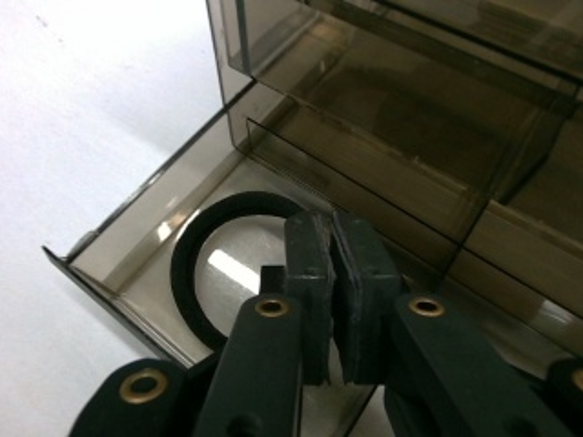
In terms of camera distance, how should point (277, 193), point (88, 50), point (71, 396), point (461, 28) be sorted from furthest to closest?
point (88, 50), point (277, 193), point (71, 396), point (461, 28)

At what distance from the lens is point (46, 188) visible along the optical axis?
136 millimetres

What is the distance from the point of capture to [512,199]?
0.286 ft

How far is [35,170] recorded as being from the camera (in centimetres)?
13.9

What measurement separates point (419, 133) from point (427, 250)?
46 millimetres

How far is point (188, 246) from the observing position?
0.399 feet

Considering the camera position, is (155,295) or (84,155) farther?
(84,155)

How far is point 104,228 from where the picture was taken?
9.6 cm

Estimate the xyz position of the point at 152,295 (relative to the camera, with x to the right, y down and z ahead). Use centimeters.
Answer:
(-4.1, 2.3, 11.7)

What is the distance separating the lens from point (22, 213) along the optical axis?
0.131 meters

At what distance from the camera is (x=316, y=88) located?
0.098m

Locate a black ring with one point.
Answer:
(184,274)

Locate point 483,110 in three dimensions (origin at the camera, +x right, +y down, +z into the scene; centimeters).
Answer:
(3.7, -2.1, 7.6)

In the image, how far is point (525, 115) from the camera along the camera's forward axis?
7.2 centimetres

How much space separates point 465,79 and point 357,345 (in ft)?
0.177

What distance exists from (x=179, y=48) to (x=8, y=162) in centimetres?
8.2

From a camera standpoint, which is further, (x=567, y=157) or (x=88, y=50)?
(x=88, y=50)

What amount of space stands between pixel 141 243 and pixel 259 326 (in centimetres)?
7.1
